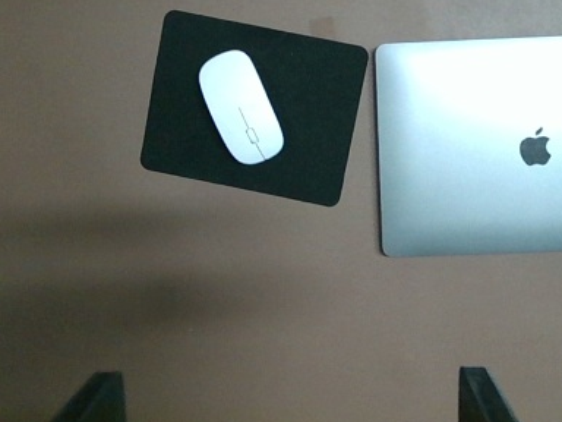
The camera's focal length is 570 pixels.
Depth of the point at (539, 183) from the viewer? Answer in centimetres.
approx. 53.9 cm
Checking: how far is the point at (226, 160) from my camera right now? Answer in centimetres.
approx. 57.7 cm
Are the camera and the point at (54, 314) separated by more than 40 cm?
yes
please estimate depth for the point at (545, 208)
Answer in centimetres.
approx. 54.3 cm
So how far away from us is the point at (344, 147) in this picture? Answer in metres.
approx. 0.561 m
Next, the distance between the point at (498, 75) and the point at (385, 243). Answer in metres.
approx. 0.199 m
